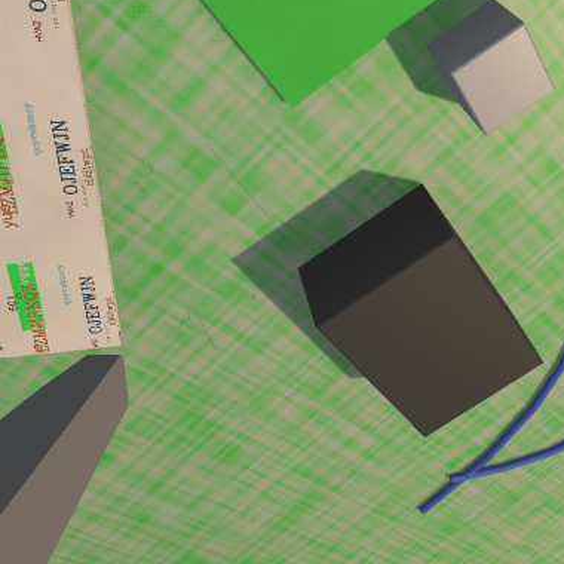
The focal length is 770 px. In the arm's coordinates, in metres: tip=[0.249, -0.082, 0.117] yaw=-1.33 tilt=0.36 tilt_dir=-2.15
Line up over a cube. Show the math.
Cube: at (492, 66)
Going straight down, the gripper lands at: (251, 50)
Error right in the image ≈ 0.082 m
Error up in the image ≈ -0.004 m
Image right, in the arm's axes = (cos(yaw), sin(yaw)) = (cos(-1.33), sin(-1.33)) = (0.238, -0.971)
Image up, in the arm's axes = (-sin(yaw), cos(yaw)) = (0.971, 0.238)
Move = error right × image right + error up × image up = 0.082 × (0.238, -0.971) + (-0.004) × (0.971, 0.238) = (0.016, -0.081) m
Target = tip + move = (0.249, -0.082) + (0.016, -0.081) = (0.265, -0.163) m
Distance to move = √(0.016² + (-0.081)²) = 0.083 m
Lined up before the move (within 0.02 m)? 0.083 ≥ 0.02, so no
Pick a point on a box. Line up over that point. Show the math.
Box: at (417, 313)
Going straight down, the gripper lands at: (251, 50)
Error right in the image ≈ 0.054 m
Error up in the image ≈ -0.102 m
Image right, in the arm's axes = (cos(yaw), sin(yaw)) = (cos(-1.33), sin(-1.33)) = (0.238, -0.971)
Image up, in the arm's axes = (-sin(yaw), cos(yaw)) = (0.971, 0.238)
Move = error right × image right + error up × image up = 0.054 × (0.238, -0.971) + (-0.102) × (0.971, 0.238) = (-0.086, -0.077) m
Target = tip + move = (0.249, -0.082) + (-0.086, -0.077) = (0.163, -0.159) m
Distance to move = √((-0.086)² + (-0.077)²) = 0.115 m
Lined up before the move (within 0.02 m)? 0.115 ≥ 0.02, so no
